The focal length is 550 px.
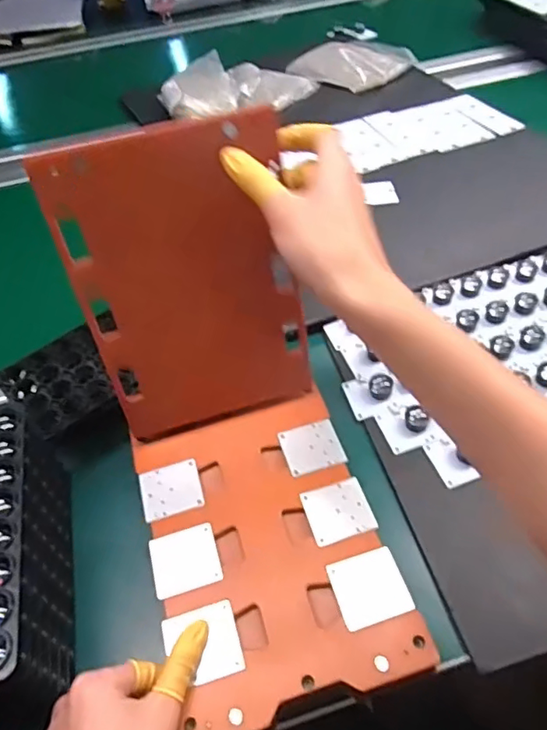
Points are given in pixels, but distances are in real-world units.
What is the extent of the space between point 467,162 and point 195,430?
54.6 centimetres

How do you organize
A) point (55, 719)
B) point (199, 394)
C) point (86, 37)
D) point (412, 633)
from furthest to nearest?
point (86, 37), point (199, 394), point (412, 633), point (55, 719)

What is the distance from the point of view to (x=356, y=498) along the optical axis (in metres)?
0.423

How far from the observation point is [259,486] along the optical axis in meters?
0.440

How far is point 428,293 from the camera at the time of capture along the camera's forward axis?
590 millimetres

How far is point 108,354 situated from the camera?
413mm

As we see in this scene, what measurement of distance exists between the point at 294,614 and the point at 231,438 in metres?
0.152

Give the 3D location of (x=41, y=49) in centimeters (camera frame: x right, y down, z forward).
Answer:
(-51.9, -70.6, 123.2)

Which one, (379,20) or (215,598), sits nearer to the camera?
(215,598)

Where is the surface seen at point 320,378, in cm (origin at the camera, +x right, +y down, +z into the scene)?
(4.6, 1.3, 53.7)

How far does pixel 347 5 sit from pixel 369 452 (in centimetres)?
125.8

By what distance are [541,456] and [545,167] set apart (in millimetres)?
594

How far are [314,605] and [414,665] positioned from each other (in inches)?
2.83

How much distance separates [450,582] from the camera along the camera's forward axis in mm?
432

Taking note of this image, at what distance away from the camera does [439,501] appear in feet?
1.501

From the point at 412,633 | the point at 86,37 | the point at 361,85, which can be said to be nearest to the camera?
the point at 412,633

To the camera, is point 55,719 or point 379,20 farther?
point 379,20

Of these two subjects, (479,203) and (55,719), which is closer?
(55,719)

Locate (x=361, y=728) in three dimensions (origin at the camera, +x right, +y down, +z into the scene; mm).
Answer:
(79, 326, 493)

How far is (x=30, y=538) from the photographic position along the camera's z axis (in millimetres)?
368

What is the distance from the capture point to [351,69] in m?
0.923

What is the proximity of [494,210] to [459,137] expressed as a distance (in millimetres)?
152

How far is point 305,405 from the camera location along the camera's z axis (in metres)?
0.485
